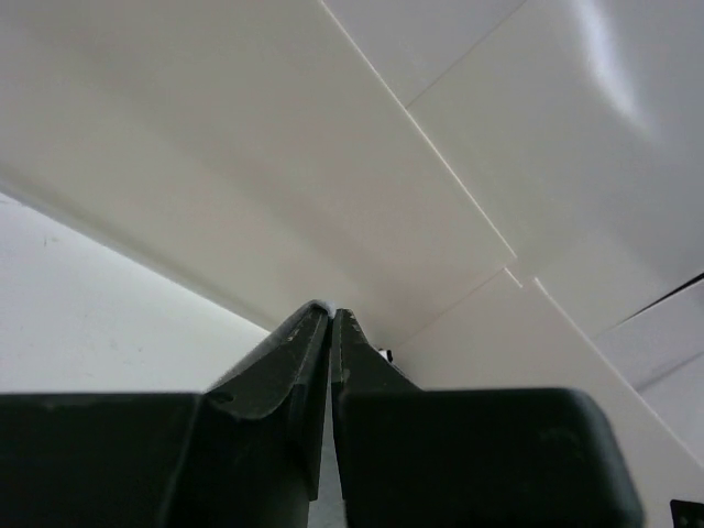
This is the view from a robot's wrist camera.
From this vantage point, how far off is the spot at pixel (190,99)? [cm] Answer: 66.7 centimetres
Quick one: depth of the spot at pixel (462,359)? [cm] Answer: 107.6 centimetres
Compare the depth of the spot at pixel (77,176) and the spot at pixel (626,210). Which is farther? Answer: the spot at pixel (626,210)
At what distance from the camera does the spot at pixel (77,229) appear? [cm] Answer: 71.5 centimetres
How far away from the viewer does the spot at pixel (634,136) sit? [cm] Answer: 94.8 centimetres
